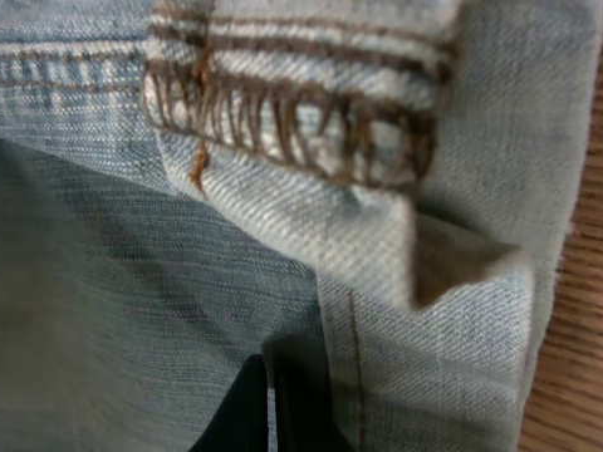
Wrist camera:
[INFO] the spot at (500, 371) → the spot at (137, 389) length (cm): 8.8
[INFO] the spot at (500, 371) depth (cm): 7.2
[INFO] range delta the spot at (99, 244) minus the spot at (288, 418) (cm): 3.9
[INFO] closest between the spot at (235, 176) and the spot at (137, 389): spot at (235, 176)
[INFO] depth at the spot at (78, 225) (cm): 10.7
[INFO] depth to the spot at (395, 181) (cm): 6.6
